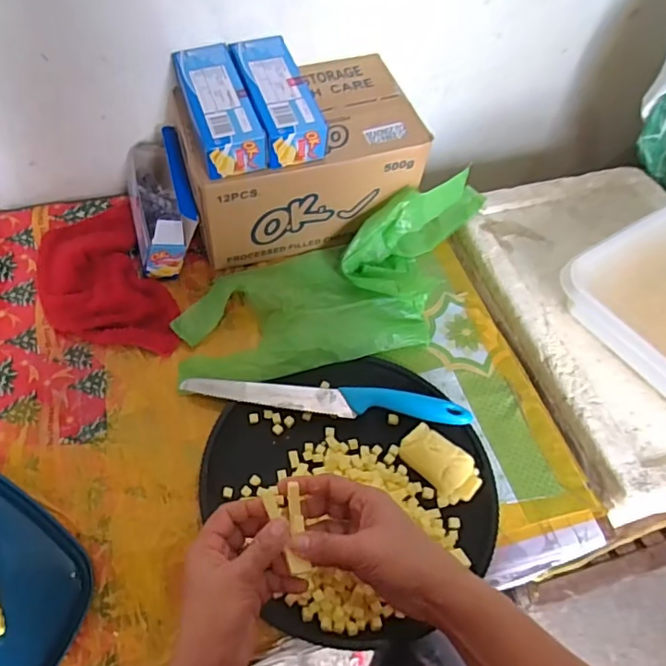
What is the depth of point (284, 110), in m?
0.612
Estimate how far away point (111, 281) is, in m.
0.676
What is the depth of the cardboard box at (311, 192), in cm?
71.4
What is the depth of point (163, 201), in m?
0.674
